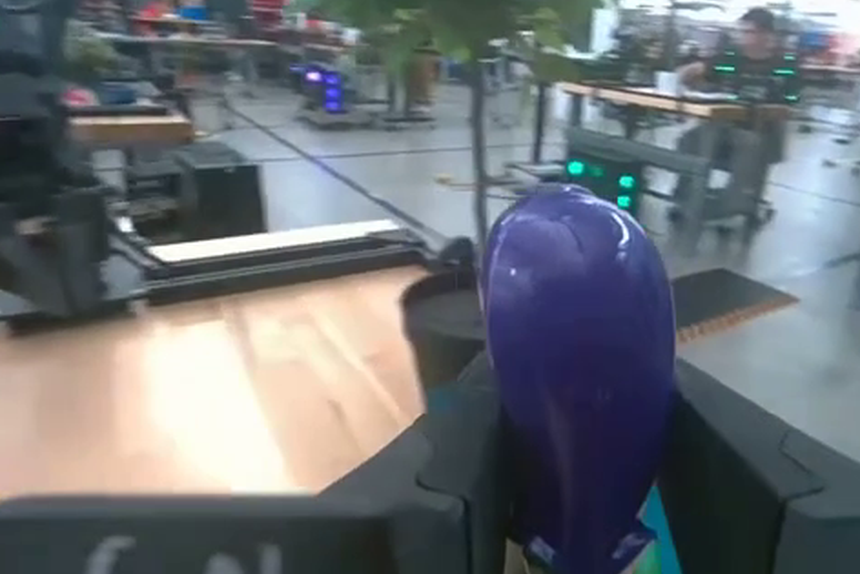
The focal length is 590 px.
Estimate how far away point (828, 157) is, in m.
5.114
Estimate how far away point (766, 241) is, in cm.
377.0
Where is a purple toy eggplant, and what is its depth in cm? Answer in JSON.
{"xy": [574, 283], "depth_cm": 7.7}
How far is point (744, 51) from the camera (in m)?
3.153
